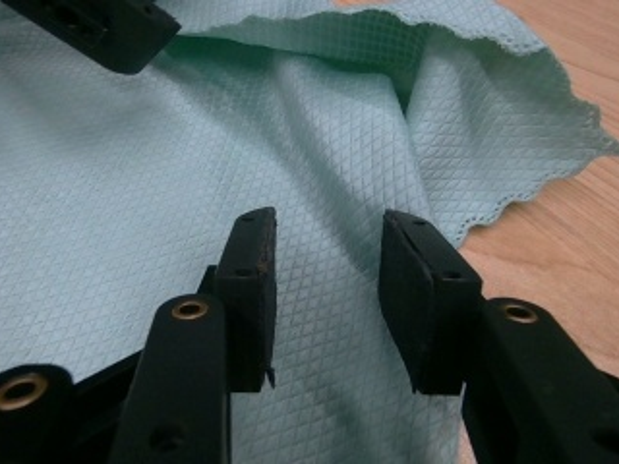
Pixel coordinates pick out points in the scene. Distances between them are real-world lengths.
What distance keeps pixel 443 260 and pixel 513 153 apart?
0.07 meters

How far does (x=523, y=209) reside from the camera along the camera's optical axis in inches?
5.09

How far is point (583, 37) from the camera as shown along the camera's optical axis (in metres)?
0.18

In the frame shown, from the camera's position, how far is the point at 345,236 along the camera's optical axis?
10.2 cm

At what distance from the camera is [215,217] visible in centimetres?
12.0

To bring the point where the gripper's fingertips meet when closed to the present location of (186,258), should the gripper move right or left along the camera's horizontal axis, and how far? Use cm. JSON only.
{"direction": "left", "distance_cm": 3.8}

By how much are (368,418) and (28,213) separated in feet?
0.35

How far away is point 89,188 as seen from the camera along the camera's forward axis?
12.3cm

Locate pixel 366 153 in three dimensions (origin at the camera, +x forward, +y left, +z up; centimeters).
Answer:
(10.2, -1.4, 1.9)

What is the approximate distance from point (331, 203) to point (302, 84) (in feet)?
0.13

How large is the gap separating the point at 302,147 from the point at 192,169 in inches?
1.36

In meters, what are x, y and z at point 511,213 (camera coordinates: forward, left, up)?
(0.128, -0.061, 0.006)

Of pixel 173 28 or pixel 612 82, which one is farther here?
pixel 612 82

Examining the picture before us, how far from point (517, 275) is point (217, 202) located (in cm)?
8.7

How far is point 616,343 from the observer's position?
0.360 ft

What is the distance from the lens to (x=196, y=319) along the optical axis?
0.06 metres

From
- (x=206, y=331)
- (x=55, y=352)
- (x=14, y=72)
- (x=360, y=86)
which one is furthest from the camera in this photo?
(x=14, y=72)

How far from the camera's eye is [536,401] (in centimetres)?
5.0

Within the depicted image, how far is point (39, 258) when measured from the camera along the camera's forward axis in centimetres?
11.0

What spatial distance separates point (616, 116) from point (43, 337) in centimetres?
19.5

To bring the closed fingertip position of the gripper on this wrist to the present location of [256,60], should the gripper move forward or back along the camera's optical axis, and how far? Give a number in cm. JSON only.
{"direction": "forward", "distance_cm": 3.4}

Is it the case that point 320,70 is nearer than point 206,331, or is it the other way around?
point 206,331

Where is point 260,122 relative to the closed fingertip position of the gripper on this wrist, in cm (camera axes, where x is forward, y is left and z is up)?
(2.4, 2.1, 4.2)

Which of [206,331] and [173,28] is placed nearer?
[206,331]

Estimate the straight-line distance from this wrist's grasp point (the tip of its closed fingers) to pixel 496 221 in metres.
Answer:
0.05

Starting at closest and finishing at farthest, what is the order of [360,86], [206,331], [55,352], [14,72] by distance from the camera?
[206,331], [55,352], [360,86], [14,72]

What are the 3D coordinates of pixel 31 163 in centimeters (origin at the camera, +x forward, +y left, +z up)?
(12.6, 8.6, 2.1)
